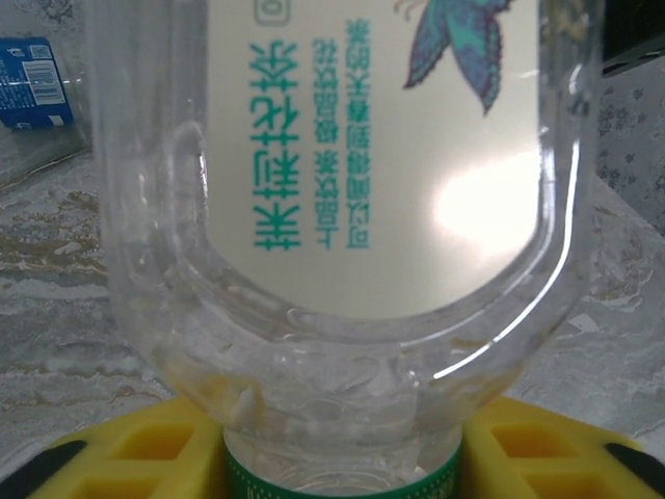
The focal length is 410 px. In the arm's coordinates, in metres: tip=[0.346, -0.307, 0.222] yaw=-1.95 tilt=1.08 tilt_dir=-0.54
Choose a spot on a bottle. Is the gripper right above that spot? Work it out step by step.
Bottle: pixel (345, 184)
Where the gripper would land: (343, 403)
Offset right in the picture ~ -0.017 m
Offset up in the picture ~ 0.013 m
Picture right, in the arm's axes = (cos(yaw), sin(yaw)) = (cos(-1.95), sin(-1.95)) = (-0.370, -0.929)
Picture up, in the arm's axes = (-sin(yaw), cos(yaw)) = (0.929, -0.370)
Move = offset right * picture right + offset up * picture up = -0.017 * (-0.370, -0.929) + 0.013 * (0.929, -0.370) = (0.018, 0.011) m
New position = tip + move = (0.346, -0.307) + (0.018, 0.011) = (0.364, -0.296) m
Distance to move = sqrt(0.018**2 + 0.011**2) = 0.021 m
Lined up (within 0.02 m)? 0.021 >= 0.02, so no
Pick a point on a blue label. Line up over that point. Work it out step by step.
Blue label: pixel (33, 98)
Where the gripper would land: (343, 403)
Offset right in the picture ~ -0.194 m
Offset up in the picture ~ 0.236 m
Picture right, in the arm's axes = (cos(yaw), sin(yaw)) = (cos(-1.95), sin(-1.95)) = (-0.370, -0.929)
Picture up, in the arm's axes = (-sin(yaw), cos(yaw)) = (0.929, -0.370)
Move = offset right * picture right + offset up * picture up = -0.194 * (-0.370, -0.929) + 0.236 * (0.929, -0.370) = (0.291, 0.093) m
New position = tip + move = (0.346, -0.307) + (0.291, 0.093) = (0.637, -0.214) m
Distance to move = sqrt(0.291**2 + 0.093**2) = 0.305 m
Lined up before the move (within 0.02 m)? 0.305 >= 0.02, so no
